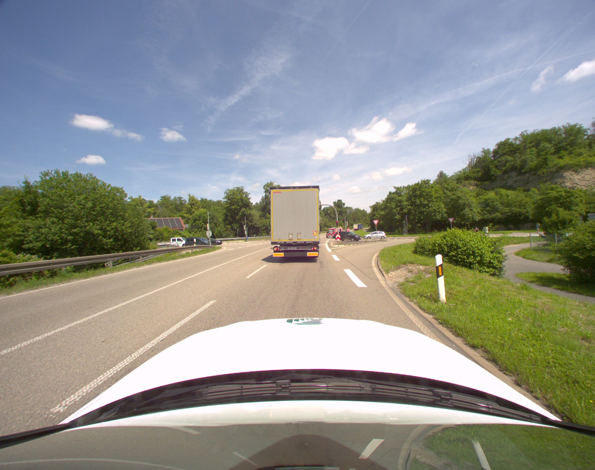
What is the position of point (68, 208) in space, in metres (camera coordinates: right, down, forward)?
(-17.33, -1.82, 16.52)

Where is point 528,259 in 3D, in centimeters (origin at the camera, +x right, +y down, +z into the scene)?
(2221, 246, 2183)

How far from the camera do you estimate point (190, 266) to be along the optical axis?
11101 millimetres

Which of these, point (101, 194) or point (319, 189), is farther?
point (101, 194)

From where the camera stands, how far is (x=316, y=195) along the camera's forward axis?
11502 mm

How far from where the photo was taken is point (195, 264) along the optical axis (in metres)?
12.0

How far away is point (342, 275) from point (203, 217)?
6608 centimetres

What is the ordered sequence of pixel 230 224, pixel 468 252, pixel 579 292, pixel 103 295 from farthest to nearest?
pixel 230 224, pixel 579 292, pixel 468 252, pixel 103 295

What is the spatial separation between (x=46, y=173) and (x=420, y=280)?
26.9 meters

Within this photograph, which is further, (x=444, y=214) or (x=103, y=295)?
(x=444, y=214)

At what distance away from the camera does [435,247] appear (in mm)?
10093

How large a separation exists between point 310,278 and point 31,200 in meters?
21.7

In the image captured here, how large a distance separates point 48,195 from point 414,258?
1003 inches

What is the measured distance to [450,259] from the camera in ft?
31.3

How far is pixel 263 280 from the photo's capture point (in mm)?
7364

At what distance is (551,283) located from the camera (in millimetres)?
11782

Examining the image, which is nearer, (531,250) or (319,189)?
(319,189)

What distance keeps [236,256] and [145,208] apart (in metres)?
12.5

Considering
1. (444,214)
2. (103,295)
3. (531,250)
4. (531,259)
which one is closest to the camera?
(103,295)

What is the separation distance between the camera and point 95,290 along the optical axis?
20.8 ft

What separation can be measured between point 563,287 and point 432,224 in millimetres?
60010

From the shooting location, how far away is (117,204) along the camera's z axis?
21874 mm

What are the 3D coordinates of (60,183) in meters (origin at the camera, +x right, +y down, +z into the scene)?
(-19.05, -3.94, 17.60)
